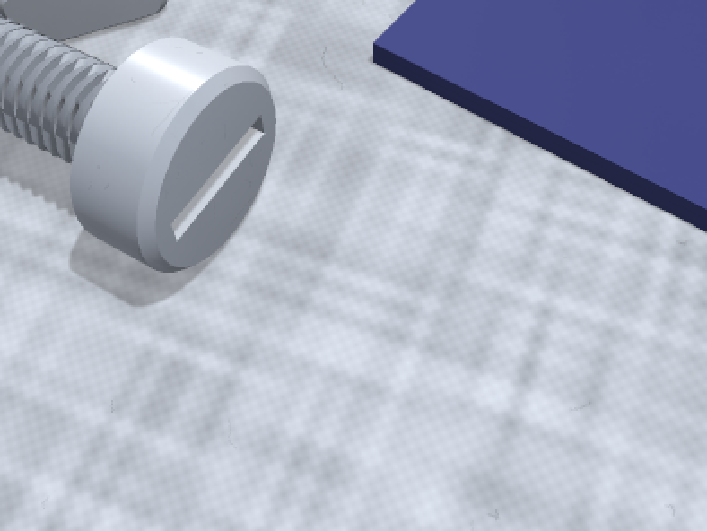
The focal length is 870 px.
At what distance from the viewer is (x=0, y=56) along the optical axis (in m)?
0.151

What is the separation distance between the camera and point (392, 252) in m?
0.159

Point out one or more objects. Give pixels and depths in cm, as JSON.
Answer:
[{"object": "tile", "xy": [661, 40], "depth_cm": 17.5}, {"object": "bolt", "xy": [51, 94], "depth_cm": 14.6}]

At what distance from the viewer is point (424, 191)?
6.52 inches

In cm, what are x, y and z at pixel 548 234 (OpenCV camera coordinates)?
(3.5, -0.6, 16.0)

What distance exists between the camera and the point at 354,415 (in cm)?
14.3

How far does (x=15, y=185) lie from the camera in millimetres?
170

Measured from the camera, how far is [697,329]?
0.149 metres

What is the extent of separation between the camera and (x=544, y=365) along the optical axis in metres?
0.147

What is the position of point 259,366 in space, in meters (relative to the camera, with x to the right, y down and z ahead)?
(-0.016, 0.017, 0.148)

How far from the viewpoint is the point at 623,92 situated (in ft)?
0.553
